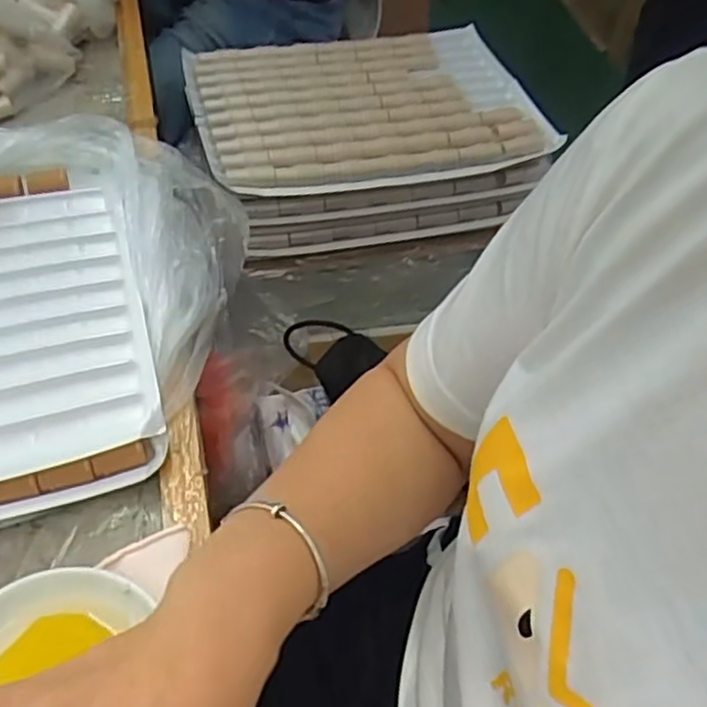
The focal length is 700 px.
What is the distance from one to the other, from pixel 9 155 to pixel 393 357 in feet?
1.337

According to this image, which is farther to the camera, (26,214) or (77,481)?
(26,214)

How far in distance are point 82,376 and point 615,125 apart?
376mm

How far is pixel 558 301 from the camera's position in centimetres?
27.2

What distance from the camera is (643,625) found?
0.228 meters

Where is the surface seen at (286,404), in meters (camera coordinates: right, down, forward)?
(-0.081, 0.061, 0.843)

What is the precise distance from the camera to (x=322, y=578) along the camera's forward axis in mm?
325

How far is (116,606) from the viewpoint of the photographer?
0.398 m

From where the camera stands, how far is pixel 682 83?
249 mm

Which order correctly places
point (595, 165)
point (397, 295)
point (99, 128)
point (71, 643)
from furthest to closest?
point (397, 295), point (99, 128), point (71, 643), point (595, 165)

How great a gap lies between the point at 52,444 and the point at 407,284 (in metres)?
0.604

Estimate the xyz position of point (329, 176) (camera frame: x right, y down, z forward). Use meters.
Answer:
(-0.028, -0.210, 0.819)

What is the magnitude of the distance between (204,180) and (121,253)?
0.385ft

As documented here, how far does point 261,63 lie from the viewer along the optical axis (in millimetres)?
962

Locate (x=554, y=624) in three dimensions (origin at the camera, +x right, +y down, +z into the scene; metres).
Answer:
(0.072, 0.097, 0.255)

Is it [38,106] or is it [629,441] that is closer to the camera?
[629,441]

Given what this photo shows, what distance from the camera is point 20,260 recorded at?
548mm

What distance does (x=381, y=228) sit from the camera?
2.985ft

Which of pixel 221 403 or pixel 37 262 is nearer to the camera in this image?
pixel 37 262

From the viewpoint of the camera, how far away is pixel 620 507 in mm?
235

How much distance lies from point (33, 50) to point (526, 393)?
2.368ft

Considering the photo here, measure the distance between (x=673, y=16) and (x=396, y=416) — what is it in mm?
1643

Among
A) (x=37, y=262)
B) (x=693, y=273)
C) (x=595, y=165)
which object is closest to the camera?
(x=693, y=273)
